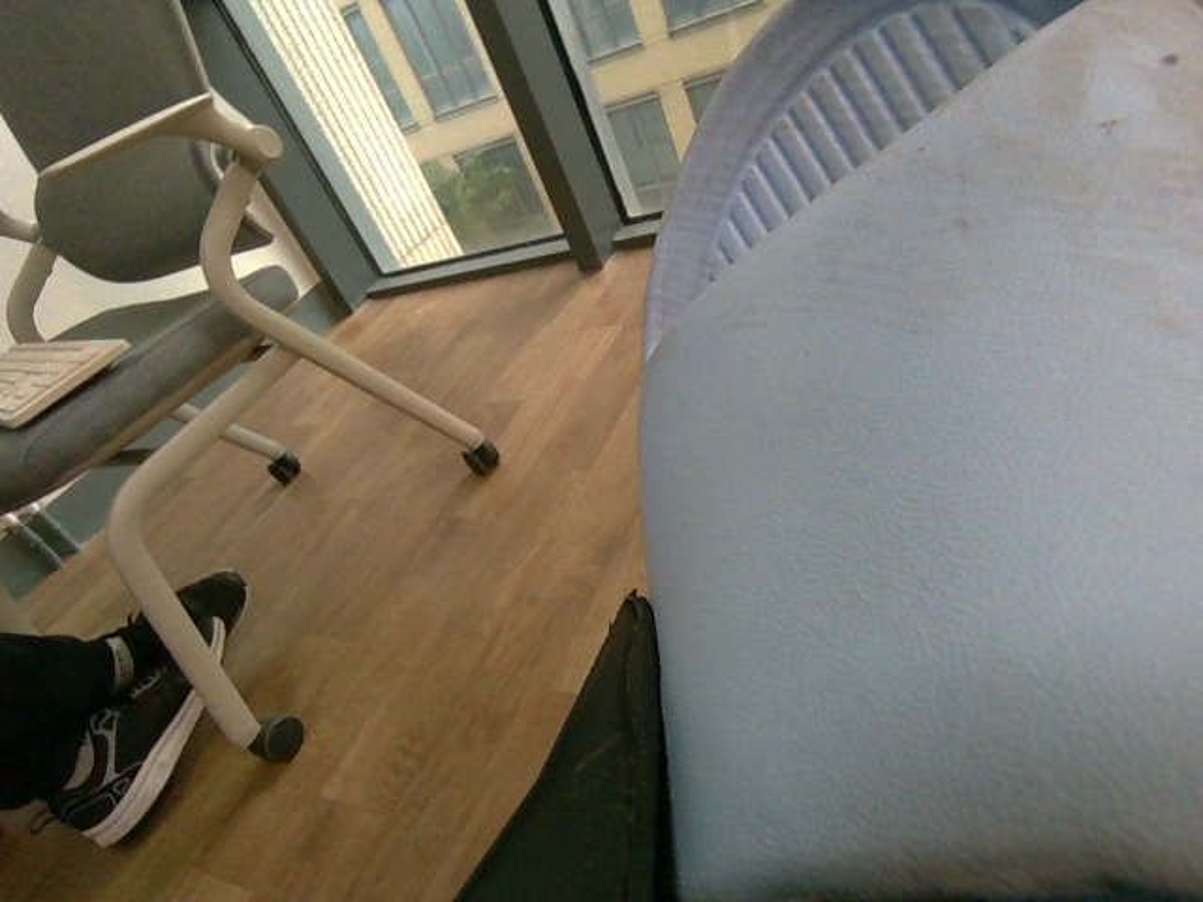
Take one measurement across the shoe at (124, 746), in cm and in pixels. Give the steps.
Physical size ≈ 10.7 cm
Edges: (88, 725), (169, 773)
Size in the image = √((169 - 88)² + (773 - 725)²) = 94 px
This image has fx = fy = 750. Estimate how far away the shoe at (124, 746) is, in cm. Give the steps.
Depth = focal length · physical size / size in the image = 750 · 10.7 / 94 = 85.4 cm
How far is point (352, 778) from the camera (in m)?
0.810
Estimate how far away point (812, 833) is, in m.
0.061
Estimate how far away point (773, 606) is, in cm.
6.7
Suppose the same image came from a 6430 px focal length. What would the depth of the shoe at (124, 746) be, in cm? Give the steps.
Depth = focal length · physical size / size in the image = 6430 · 10.7 / 94 = 731.9 cm
